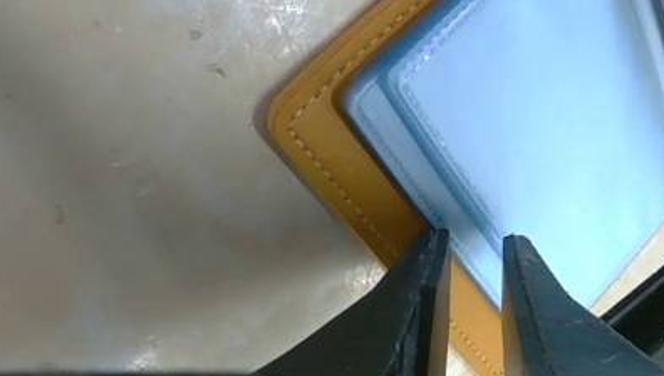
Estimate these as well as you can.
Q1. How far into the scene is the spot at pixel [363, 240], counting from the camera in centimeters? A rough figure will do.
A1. 14

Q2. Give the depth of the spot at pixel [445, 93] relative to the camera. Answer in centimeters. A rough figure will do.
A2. 13

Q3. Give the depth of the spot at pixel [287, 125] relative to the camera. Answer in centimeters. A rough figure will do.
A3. 12

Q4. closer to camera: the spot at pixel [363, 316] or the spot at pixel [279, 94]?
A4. spot at pixel [363, 316]

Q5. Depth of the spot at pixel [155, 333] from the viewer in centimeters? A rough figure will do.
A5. 13

